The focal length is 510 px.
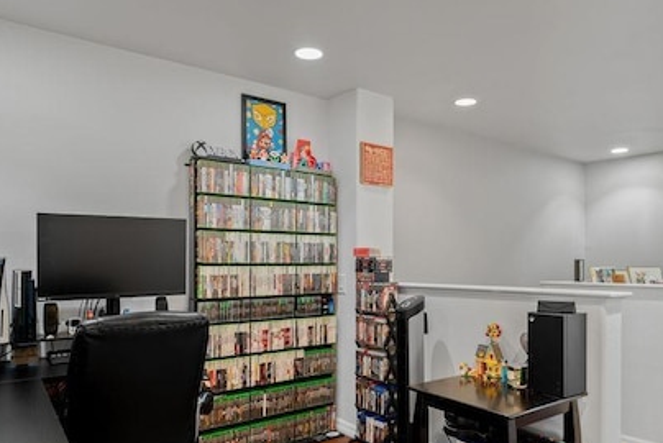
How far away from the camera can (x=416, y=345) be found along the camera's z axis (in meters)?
3.47

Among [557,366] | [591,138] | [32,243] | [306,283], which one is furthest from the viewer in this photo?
[591,138]

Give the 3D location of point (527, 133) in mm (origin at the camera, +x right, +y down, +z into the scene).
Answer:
(2014, -885, 5203)

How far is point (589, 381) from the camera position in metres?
2.41

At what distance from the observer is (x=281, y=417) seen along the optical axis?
3.48 metres

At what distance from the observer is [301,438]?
11.6 ft

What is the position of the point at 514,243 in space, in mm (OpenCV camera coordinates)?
(2067, 259, 5622)

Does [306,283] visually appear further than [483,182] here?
No

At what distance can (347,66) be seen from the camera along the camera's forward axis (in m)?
3.47

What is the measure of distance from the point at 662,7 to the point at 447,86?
1489mm

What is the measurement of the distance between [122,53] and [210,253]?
1334mm

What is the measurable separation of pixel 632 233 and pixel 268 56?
199 inches

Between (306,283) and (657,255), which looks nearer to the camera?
(306,283)

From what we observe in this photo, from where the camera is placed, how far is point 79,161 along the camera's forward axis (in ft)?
10.2

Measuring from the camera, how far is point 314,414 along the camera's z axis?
3.63m

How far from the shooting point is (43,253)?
2650 millimetres

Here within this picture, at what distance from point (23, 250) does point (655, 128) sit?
538 centimetres

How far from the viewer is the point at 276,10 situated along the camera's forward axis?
2748mm

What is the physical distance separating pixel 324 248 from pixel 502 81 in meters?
1.78

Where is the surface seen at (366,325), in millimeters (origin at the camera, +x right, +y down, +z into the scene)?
(257, 751, 3569)

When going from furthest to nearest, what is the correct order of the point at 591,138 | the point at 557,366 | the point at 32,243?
the point at 591,138 → the point at 32,243 → the point at 557,366

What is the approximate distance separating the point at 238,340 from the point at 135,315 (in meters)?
1.47
